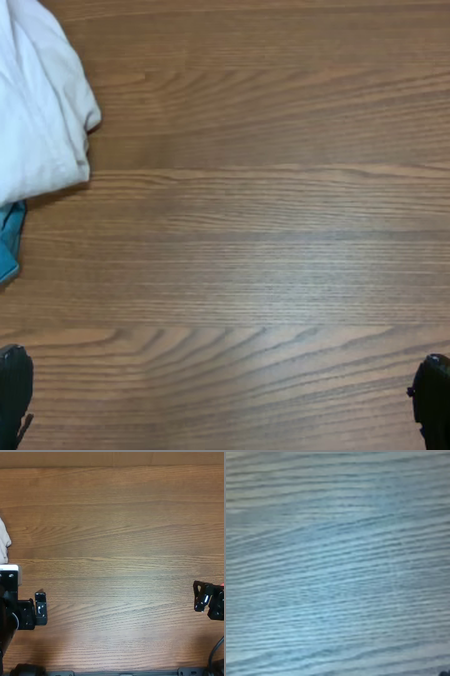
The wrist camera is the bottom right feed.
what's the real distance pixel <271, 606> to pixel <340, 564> That's roughly 5.8cm.
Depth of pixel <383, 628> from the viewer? Approximately 35.0cm.
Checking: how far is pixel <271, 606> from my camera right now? It's about 35.4cm away.
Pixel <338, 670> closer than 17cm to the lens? no
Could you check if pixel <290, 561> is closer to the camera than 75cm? yes
